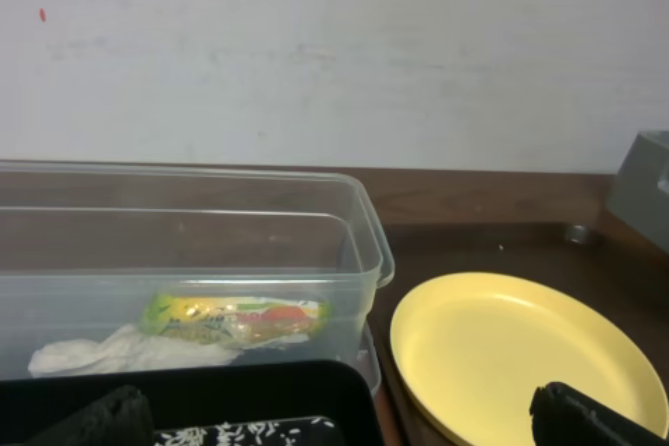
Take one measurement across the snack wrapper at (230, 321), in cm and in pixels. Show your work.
Actual span ~ 10.5 cm
Edge pixels: (143, 319), (322, 324)
Span in the image = sqrt((322 - 143)**2 + (324 - 319)**2) = 179 px
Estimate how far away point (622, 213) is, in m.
0.56
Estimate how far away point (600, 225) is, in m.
0.54
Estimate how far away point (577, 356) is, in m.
0.34
